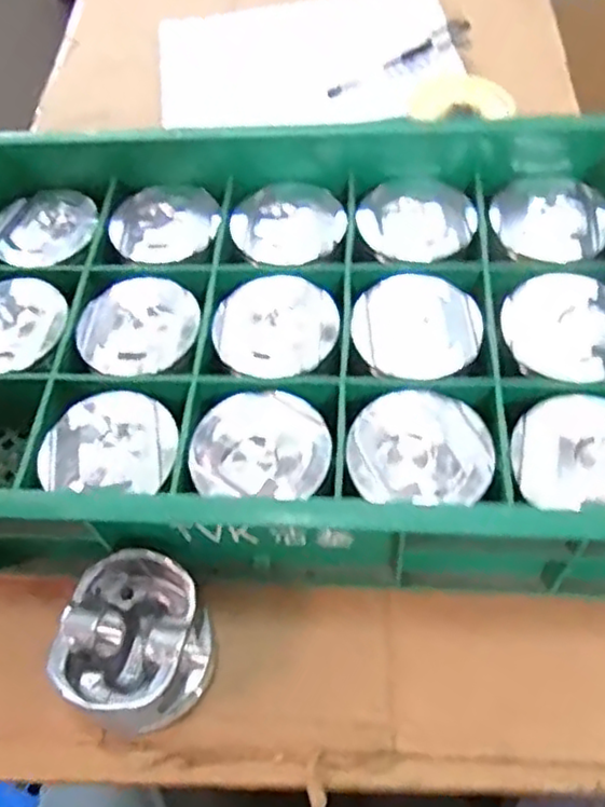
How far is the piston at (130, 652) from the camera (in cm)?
40.7
